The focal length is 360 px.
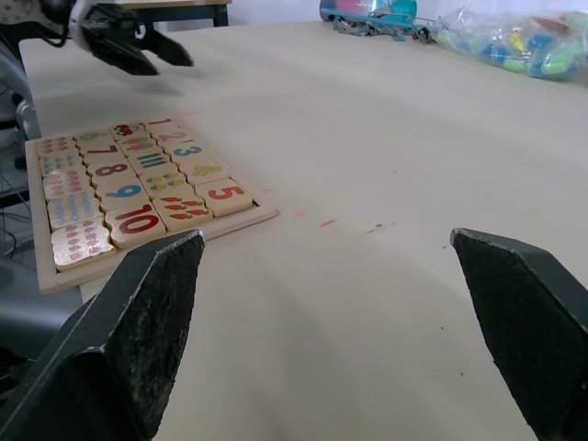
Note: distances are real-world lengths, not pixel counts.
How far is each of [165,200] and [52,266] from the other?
7.3 cm

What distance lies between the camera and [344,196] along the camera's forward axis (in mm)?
247

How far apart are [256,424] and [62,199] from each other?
19.1 cm

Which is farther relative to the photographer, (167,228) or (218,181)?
(218,181)

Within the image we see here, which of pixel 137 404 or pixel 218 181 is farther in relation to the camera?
pixel 218 181

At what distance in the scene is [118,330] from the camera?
57 millimetres

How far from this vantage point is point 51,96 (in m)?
0.415

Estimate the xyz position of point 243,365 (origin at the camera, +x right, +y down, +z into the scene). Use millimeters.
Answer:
(-20, 62, 142)

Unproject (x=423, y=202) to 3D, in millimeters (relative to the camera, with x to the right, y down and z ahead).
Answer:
(89, -7, 239)

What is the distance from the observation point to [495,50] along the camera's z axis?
21.98 inches

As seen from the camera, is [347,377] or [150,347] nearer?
[150,347]

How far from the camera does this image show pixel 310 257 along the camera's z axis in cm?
19.5

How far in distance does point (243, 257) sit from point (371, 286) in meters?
0.070

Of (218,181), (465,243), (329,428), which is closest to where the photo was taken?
(465,243)

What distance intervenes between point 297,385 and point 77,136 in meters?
0.290

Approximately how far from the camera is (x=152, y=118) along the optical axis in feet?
1.184

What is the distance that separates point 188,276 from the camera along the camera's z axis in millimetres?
89

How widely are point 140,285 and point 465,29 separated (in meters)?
0.725

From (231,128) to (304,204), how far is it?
14.5cm

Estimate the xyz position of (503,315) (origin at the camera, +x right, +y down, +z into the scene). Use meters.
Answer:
(0.048, 0.023, 0.079)

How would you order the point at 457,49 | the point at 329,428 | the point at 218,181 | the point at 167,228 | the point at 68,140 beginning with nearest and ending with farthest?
the point at 329,428 < the point at 167,228 < the point at 218,181 < the point at 68,140 < the point at 457,49

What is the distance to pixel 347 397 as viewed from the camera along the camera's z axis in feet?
0.431

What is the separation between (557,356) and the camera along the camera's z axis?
63 mm
